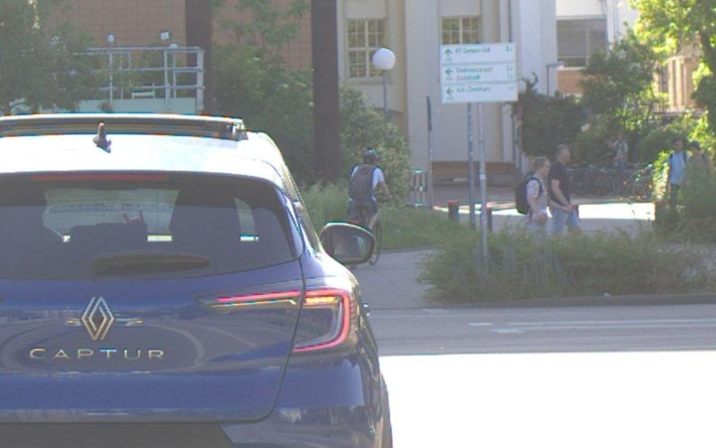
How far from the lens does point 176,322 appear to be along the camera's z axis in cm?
848

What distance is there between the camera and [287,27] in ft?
215

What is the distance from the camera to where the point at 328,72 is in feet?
217

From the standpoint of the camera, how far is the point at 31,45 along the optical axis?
3988 centimetres

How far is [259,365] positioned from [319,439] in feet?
0.89

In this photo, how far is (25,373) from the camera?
849cm

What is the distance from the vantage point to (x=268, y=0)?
6700cm

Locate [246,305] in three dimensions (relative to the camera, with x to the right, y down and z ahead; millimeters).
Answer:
(-319, 231, 8518)

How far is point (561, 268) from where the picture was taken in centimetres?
3877

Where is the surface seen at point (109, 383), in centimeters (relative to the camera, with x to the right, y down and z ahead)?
(-70, 45, 850)

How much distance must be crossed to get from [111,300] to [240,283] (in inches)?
15.2

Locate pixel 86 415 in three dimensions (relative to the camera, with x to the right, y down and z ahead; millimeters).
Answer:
(-768, 537, 8448)

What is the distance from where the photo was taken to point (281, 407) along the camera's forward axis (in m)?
8.52

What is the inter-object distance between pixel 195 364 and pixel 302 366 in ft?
1.03

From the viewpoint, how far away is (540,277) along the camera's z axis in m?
38.7
